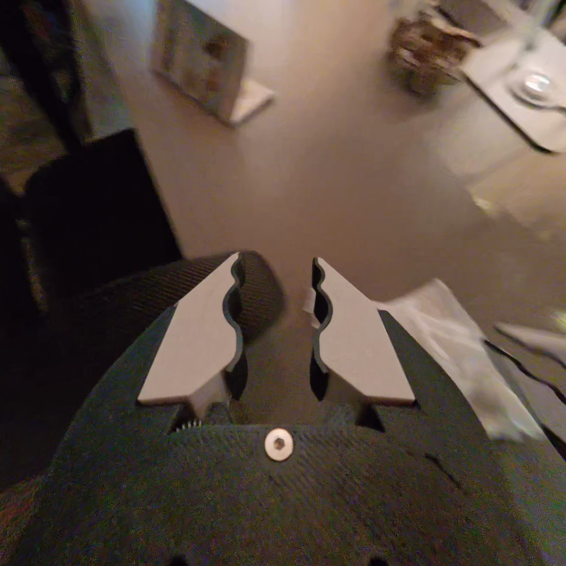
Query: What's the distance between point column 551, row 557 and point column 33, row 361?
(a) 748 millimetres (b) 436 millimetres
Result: b
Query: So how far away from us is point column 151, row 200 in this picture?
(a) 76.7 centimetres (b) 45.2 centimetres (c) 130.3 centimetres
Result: b
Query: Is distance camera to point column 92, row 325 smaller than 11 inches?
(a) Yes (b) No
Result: a
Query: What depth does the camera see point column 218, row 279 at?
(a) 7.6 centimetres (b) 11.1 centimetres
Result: b
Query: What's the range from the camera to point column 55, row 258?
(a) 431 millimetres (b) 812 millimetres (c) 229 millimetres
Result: a
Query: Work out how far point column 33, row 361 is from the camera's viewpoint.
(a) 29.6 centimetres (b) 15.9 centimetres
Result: b
